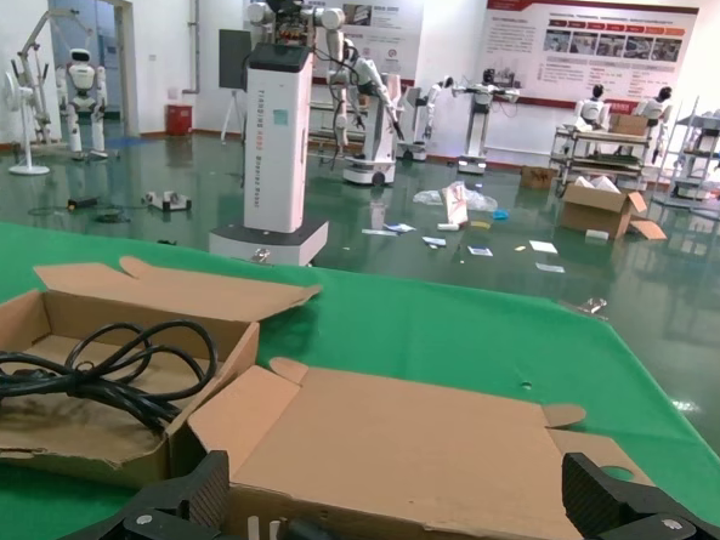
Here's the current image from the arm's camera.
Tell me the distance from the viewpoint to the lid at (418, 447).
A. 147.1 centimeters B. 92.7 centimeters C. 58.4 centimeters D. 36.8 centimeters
D
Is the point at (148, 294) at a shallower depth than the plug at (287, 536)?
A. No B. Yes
A
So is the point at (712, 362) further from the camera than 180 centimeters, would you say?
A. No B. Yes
B
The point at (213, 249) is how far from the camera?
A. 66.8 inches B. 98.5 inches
B
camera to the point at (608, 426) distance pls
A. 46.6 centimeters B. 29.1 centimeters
A
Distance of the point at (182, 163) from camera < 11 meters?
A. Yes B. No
A
